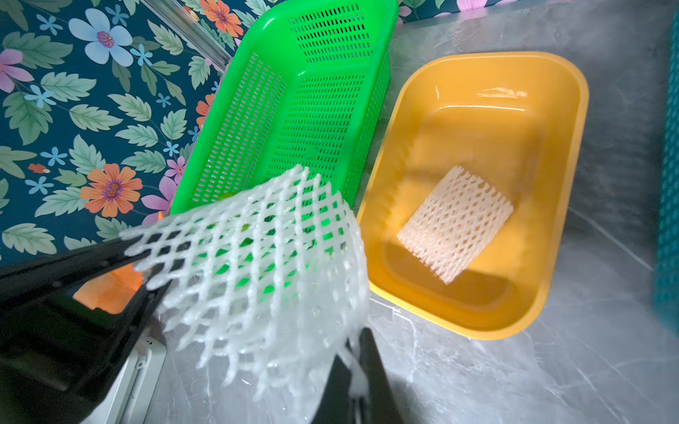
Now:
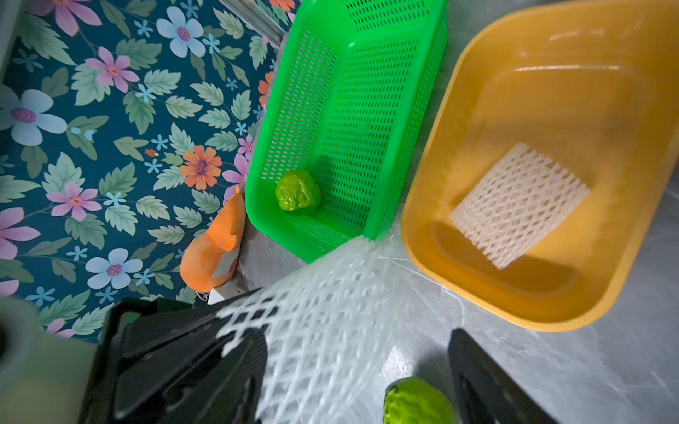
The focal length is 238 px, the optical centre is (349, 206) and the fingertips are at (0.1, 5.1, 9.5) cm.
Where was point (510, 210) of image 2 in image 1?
[452, 226]
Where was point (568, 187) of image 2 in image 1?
[497, 204]
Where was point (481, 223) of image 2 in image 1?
[427, 239]
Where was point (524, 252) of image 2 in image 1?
[466, 266]
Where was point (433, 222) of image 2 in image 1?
[382, 242]
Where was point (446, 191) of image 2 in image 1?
[393, 211]
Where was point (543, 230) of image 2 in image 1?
[480, 244]
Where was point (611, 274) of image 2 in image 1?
[539, 280]
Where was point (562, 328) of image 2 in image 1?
[504, 334]
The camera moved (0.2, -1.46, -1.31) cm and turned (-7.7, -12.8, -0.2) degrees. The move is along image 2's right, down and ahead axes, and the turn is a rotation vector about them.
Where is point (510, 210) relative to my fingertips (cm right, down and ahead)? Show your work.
Same point in image 1: (452, 226)
Lens distortion: small, but non-square pixels can throw off triangulation
Depth by eye ≈ 22.3 cm
Right of the camera = (x - centre x) * depth / focal length = (510 - 349) * 22.3 / 238 = 15.1 cm
Down from the camera = (y - centre y) * depth / focal length = (210 - 206) * 22.3 / 238 = 0.4 cm
From the fingertips = (right, down, depth) - fingertips = (15.1, 0.4, 22.3) - (0.1, 5.1, 9.5) = (15.0, -4.7, 12.8) cm
Between the fingers? no
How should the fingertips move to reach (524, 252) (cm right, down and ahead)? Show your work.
Same point in image 1: (466, 266)
Lens distortion: small
Corrected for the turn = (466, 266) rotated by (7.7, 12.8, 0.2) degrees = (537, 240)
Parallax in x = 537 - 524 = 13 px
Pixels from centre = 537 - 349 = 188 px
Depth = (focal length * move right - pixels from centre * move ahead) / parallax = (238 * 0.2 - 188 * (-1.31)) / 13 = (47.6 - (-246.28)) / 13 = 293.88 / 13 = 22.6 cm
Right of the camera ≈ 16.5 cm
Down from the camera ≈ 4.1 cm
From the fingertips = (right, down, depth) - fingertips = (16.5, 4.1, 22.6) - (0.1, 5.1, 9.5) = (16.4, -1.0, 13.1) cm
Between the fingers? no
